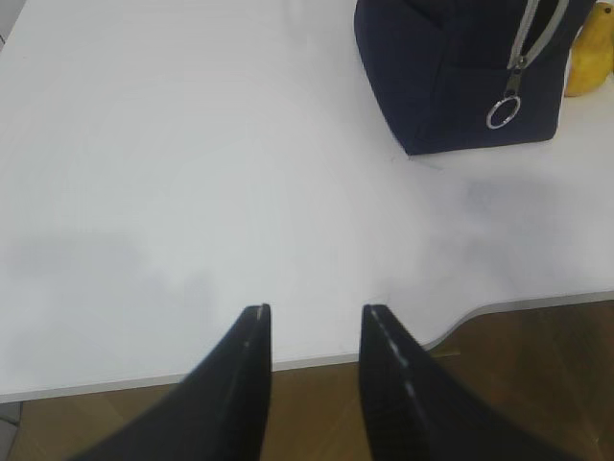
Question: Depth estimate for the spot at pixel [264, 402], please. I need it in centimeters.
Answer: 10.4cm

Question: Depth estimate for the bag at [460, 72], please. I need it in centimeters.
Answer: 29.1cm

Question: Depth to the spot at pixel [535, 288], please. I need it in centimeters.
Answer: 29.8cm

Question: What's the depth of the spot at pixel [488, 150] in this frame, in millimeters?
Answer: 354mm

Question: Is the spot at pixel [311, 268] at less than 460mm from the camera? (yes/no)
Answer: yes

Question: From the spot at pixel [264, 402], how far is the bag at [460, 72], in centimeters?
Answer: 24.9cm

